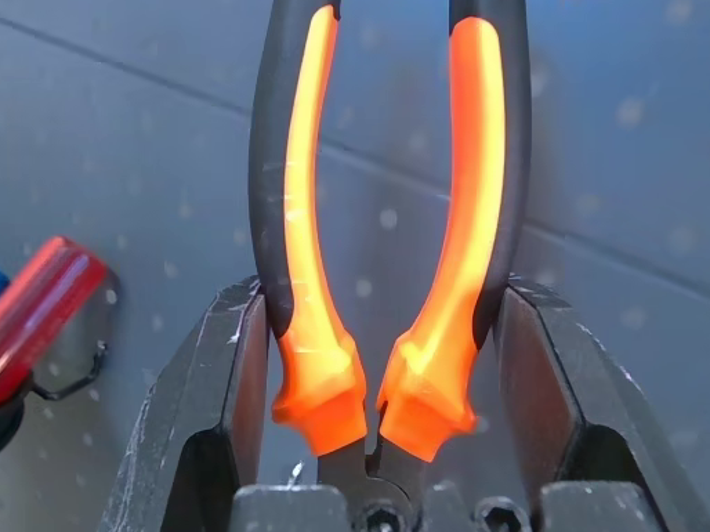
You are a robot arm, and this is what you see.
the orange-and-black-handled pliers at x=466, y=227 depth estimate: 12.0 centimetres
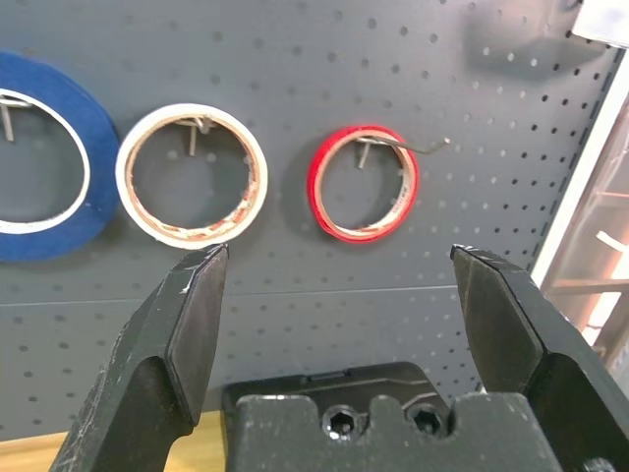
the white tape roll at x=192, y=171 depth estimate: 25.7 centimetres
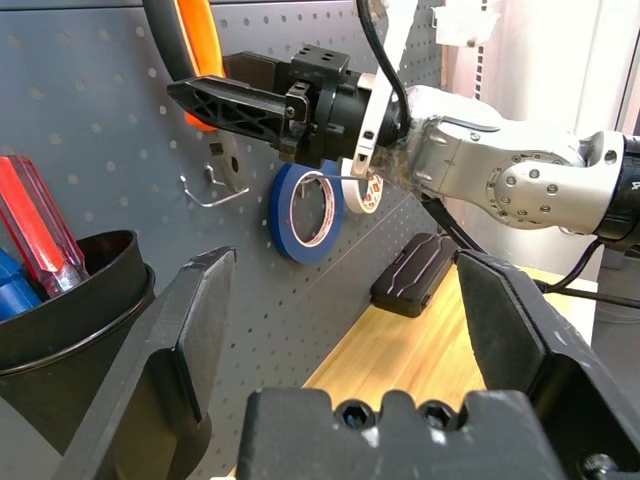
the blue tape roll at x=305, y=210 depth estimate: 42.9 centimetres
